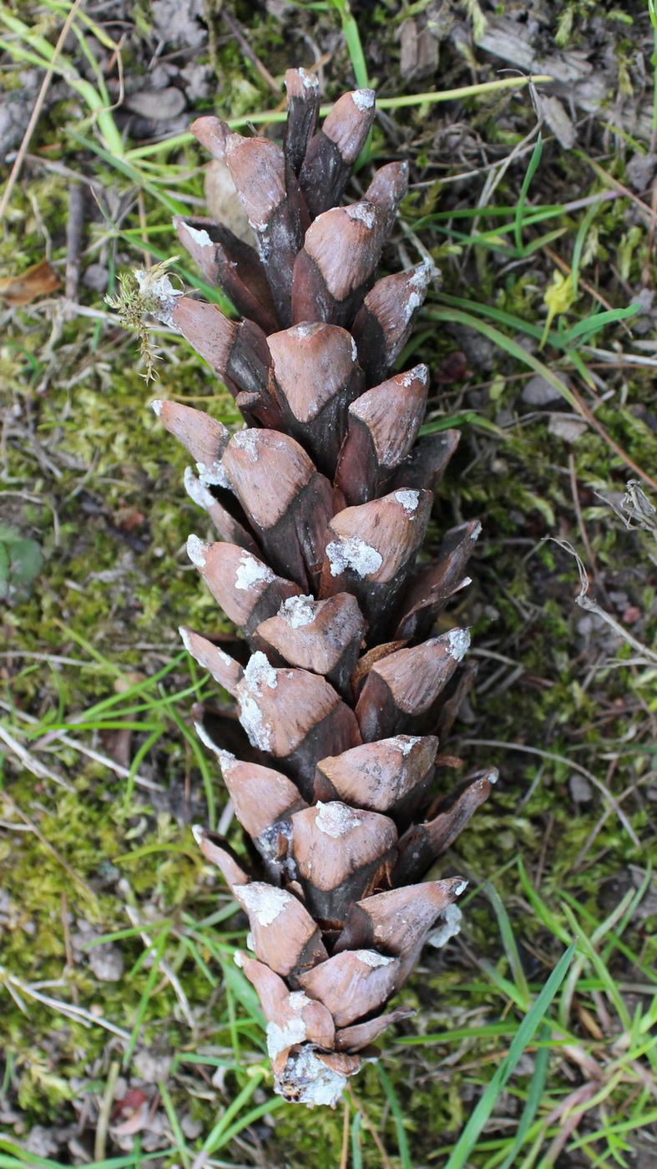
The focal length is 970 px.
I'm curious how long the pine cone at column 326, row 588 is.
About 135 mm.
